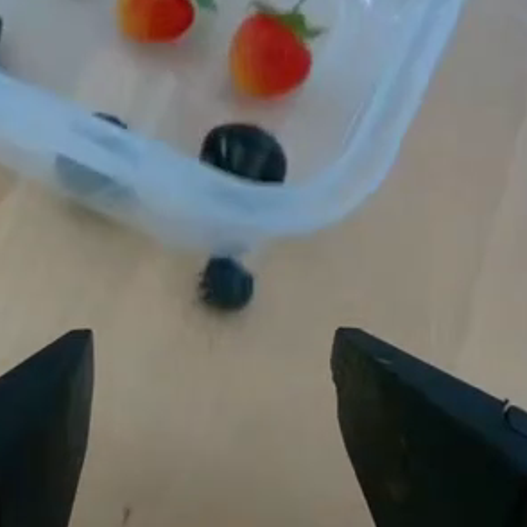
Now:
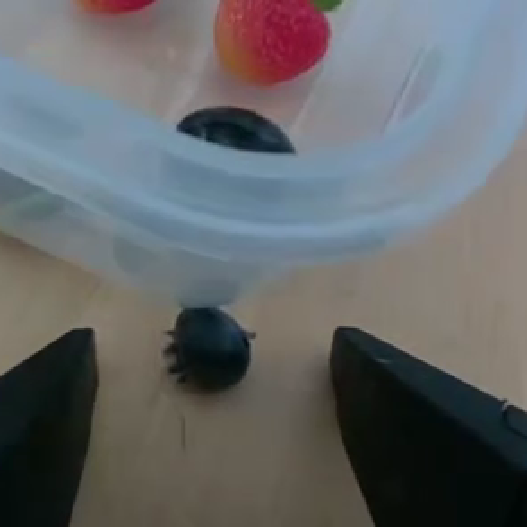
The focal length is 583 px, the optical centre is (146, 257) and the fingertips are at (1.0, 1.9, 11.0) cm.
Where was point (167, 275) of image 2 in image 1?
[199, 236]
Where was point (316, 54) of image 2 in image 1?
[301, 78]
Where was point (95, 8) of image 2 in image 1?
[139, 38]
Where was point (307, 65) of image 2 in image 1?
[295, 85]
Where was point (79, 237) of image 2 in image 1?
[140, 212]
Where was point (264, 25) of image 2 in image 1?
[265, 60]
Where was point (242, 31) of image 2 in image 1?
[249, 62]
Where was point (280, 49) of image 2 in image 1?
[275, 76]
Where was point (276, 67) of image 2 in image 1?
[273, 87]
